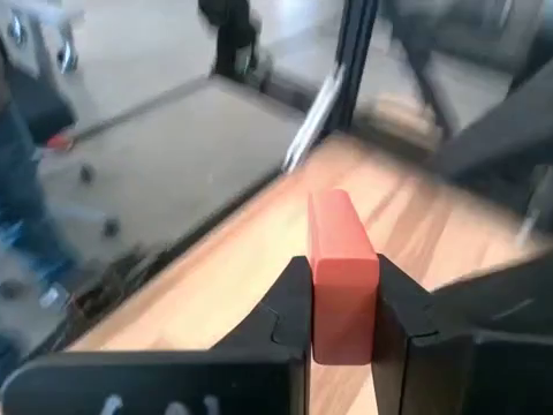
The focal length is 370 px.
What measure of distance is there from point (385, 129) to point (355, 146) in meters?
0.087

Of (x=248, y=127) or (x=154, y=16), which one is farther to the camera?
(x=154, y=16)

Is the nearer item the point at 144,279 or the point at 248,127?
the point at 144,279

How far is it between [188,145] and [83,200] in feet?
1.960

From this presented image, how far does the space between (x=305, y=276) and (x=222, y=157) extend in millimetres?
1917

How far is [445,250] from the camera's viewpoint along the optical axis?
1.589ft

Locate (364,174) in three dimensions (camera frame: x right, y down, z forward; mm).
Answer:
(141, -52, 592)

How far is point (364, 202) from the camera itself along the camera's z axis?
54.4 centimetres

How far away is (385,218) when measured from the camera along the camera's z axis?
523mm

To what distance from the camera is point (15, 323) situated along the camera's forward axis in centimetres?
116.1

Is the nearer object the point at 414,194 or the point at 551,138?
the point at 551,138

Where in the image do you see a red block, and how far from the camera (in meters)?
[343, 277], 0.093 meters

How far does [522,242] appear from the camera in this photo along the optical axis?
0.503m

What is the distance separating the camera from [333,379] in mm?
351

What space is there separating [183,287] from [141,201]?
1368 millimetres

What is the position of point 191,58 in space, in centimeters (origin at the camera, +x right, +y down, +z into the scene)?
(-62.9, -111.5, 282.8)

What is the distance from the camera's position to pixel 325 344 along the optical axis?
0.096 m

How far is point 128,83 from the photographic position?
2.457 m
